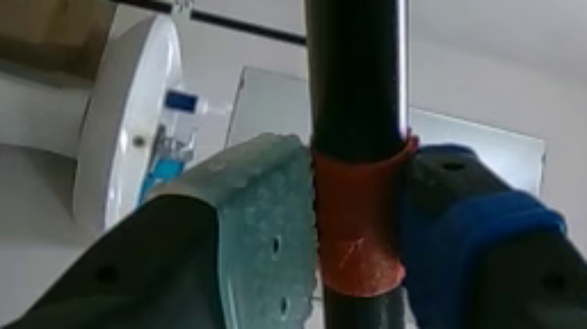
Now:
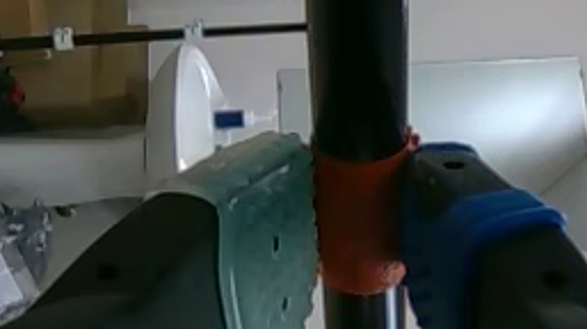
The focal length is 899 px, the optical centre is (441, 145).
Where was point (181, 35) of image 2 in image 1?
[164, 9]
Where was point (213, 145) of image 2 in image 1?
[158, 123]
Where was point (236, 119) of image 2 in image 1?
[188, 104]
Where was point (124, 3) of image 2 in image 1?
out of view
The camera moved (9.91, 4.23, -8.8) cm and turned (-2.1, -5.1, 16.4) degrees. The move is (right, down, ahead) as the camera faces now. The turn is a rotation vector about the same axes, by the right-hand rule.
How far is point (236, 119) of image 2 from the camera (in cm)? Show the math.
Match in image 1: (188, 104)
Lens distortion: small
With the camera's turn undone = (188, 104) rotated by (2.1, 5.1, -16.4) degrees = (265, 133)
Parallax in x = 265 - 236 = 29 px
Pixels from centre = 265 - 441 = -176 px
Depth = (focal length * move right - pixels from centre * move ahead) / parallax = (899 * 9.91 - (-176) * (-8.8)) / 29 = (8909.09 - 1548.8) / 29 = 7360.29 / 29 = 253.8 cm
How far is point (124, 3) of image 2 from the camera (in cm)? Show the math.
Match in image 1: out of view, so can't triangulate
Estimated depth ~ 251.5 cm
